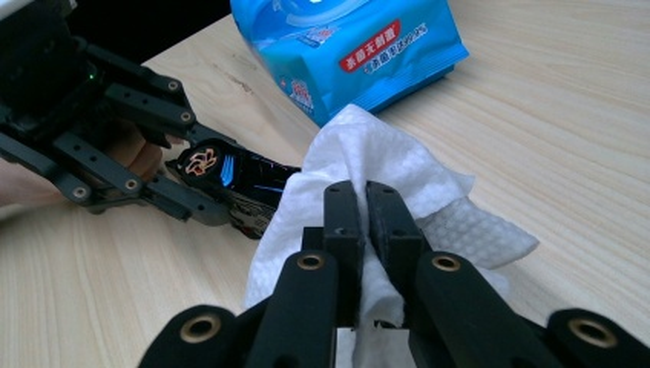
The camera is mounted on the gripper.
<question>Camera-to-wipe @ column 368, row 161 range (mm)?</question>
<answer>115 mm</answer>
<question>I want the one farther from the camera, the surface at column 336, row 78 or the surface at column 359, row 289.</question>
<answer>the surface at column 336, row 78</answer>
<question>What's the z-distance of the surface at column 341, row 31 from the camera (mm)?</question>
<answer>214 mm</answer>
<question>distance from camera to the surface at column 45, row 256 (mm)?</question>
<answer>244 mm</answer>
